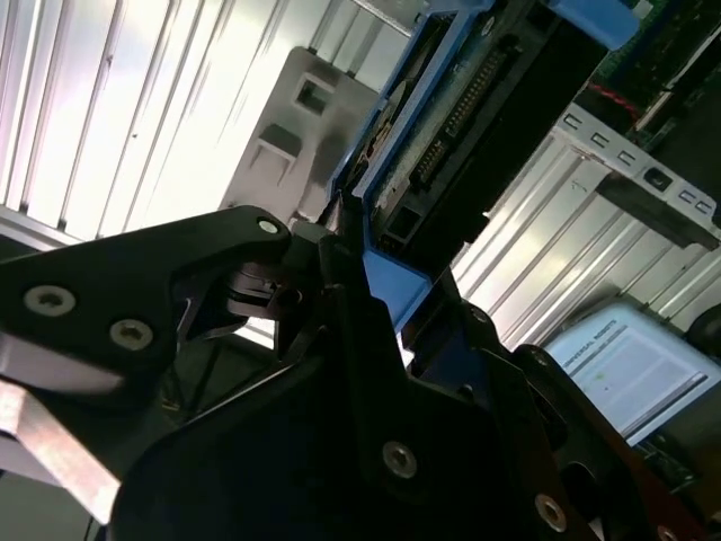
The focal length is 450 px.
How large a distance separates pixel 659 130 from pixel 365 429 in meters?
0.47

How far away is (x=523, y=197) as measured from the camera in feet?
1.55

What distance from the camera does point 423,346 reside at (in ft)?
0.42

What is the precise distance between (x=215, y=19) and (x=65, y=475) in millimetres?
417

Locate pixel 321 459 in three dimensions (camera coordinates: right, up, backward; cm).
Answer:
(-0.5, -2.8, -6.6)

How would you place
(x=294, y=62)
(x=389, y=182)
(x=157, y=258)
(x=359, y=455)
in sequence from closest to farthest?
1. (x=359, y=455)
2. (x=157, y=258)
3. (x=389, y=182)
4. (x=294, y=62)

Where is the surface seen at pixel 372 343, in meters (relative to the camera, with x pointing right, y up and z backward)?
(0.003, -0.014, -0.084)

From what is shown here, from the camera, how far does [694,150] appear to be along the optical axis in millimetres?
378

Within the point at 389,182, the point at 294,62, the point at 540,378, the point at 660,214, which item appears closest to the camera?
the point at 540,378

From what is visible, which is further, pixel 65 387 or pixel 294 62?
pixel 294 62

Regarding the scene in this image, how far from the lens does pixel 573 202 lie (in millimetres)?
475

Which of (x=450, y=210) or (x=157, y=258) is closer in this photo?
(x=157, y=258)

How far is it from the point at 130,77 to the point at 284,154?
0.16m

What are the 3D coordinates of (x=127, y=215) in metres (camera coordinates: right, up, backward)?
(-0.250, 0.057, -0.481)

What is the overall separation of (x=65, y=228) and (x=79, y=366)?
1.694 ft

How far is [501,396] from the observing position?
8.9 centimetres

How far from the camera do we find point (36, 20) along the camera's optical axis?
1.274 feet

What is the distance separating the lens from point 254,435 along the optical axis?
0.07m

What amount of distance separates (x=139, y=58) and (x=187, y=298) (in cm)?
40.5

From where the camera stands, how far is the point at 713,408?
5.883ft

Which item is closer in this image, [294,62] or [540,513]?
[540,513]

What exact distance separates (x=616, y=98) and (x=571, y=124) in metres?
0.03

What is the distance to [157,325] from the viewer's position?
7.0cm
